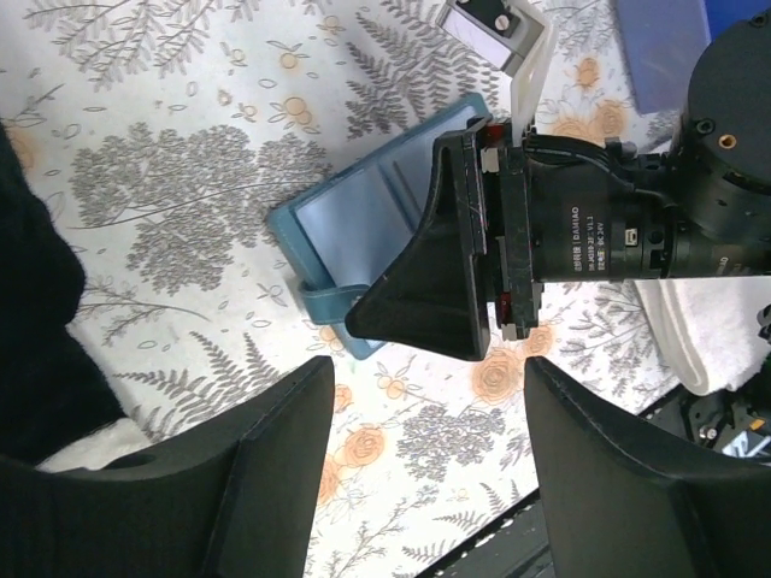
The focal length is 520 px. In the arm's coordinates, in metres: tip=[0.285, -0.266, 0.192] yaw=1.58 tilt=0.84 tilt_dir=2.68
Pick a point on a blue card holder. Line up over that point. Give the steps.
Blue card holder: pixel (341, 228)
Going straight down, the gripper lands at: (300, 287)
Gap right in the picture ≈ 0.022 m
Gap up in the picture ≈ 0.035 m
Picture right, in the arm's axes = (cos(yaw), sin(yaw)) = (cos(1.58), sin(1.58)) = (-0.009, 1.000)
Picture up, in the arm's axes = (-sin(yaw), cos(yaw)) = (-1.000, -0.009)
Move = gap right · picture right + gap up · picture up = 0.022 · (-0.009, 1.000) + 0.035 · (-1.000, -0.009) = (-0.035, 0.022) m
Goal = tip + move = (0.285, -0.266) + (-0.035, 0.022) = (0.250, -0.244) m
Distance to move = √((-0.035)² + 0.022²) = 0.041 m
Lined up already (within 0.02 m)? 0.041 ≥ 0.02, so no
